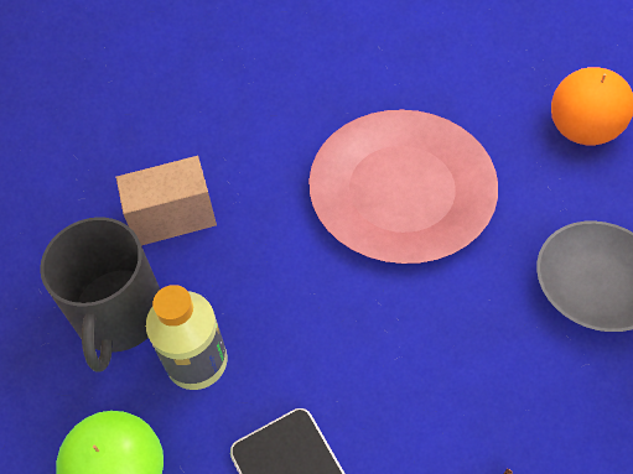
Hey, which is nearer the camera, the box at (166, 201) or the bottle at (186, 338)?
bottle
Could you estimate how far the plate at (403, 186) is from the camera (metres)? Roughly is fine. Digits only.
0.80
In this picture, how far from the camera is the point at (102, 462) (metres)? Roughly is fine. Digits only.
0.59
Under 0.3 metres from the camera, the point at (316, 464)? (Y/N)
N
